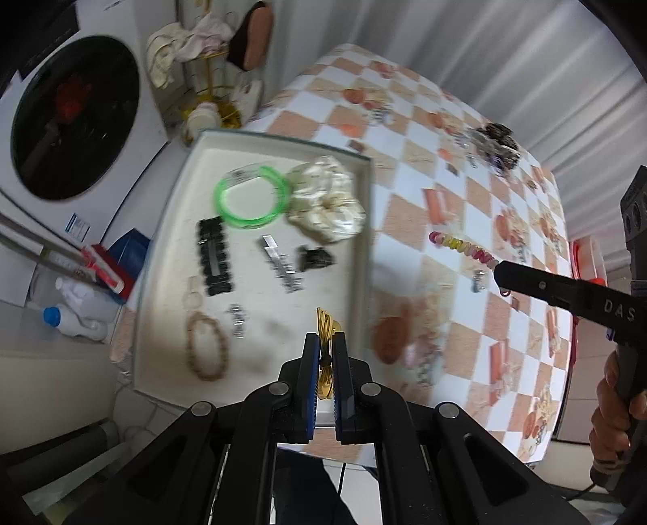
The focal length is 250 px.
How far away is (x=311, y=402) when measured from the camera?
76mm

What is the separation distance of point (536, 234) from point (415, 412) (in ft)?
1.789

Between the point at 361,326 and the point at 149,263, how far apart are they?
0.210 m

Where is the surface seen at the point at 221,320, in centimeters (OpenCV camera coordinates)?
(-10.0, 4.2, 22.1)

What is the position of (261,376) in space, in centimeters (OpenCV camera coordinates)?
(-6.2, 9.6, 21.8)

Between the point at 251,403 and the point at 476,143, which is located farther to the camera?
the point at 476,143

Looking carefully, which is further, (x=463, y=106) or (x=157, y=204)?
(x=157, y=204)

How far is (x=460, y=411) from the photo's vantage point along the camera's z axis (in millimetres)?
62

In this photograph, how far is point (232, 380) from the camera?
0.691ft

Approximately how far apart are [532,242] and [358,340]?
435 mm

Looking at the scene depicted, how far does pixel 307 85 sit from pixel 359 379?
1.451 ft

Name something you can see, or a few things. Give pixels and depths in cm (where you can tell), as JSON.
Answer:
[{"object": "gold cord bracelet", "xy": [326, 323]}, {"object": "cream scrunchie", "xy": [324, 206], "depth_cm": 25.1}, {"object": "washing machine", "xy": [73, 121]}, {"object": "green bangle", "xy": [251, 198]}, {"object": "black hair clip", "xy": [214, 259], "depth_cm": 22.7}, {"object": "grey tray", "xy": [170, 226], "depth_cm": 22.1}]

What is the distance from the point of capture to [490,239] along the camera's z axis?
0.340 metres

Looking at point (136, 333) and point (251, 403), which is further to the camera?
point (136, 333)

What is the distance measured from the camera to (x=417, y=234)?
0.304m

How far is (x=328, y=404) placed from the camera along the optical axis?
227mm

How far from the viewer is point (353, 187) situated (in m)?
0.293

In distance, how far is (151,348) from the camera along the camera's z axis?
0.196 metres
